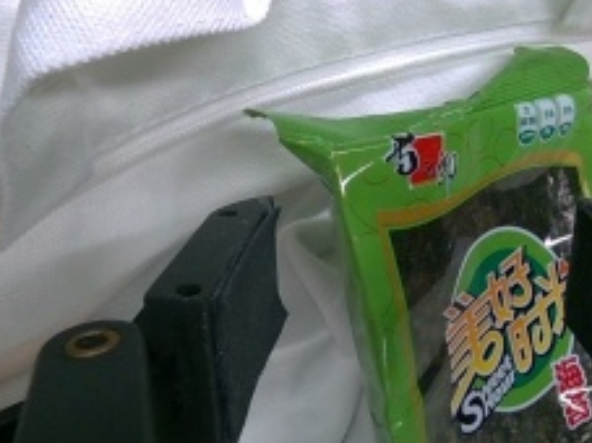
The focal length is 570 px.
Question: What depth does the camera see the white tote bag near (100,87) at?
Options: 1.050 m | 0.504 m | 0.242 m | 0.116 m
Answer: 0.116 m

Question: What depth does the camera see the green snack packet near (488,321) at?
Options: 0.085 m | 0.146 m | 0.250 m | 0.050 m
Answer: 0.146 m

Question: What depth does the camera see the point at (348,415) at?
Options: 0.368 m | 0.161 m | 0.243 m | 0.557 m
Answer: 0.161 m

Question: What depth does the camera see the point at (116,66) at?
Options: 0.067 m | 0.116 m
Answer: 0.116 m

